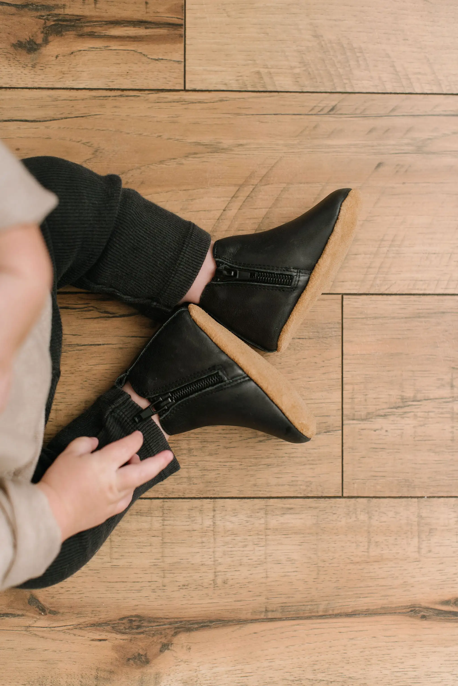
The camera sees the black pants at a depth of 60.7 cm.
In this image, the depth of the black leather boot near x=213, y=381 is roughly 61.8 cm.
The segment joining the black leather boot near x=213, y=381 and the black pants near x=124, y=270 has a length of 13.0 cm.
